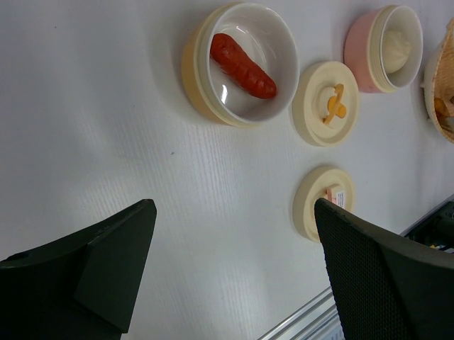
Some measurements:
Prompt: Please work out how wide the sausage is. (in inches) Round it.
Response: Approximately 1 inch

Prompt: Which sits in front relative to the camera, the sausage or the white bowl seen at [257, 28]?
Response: The sausage

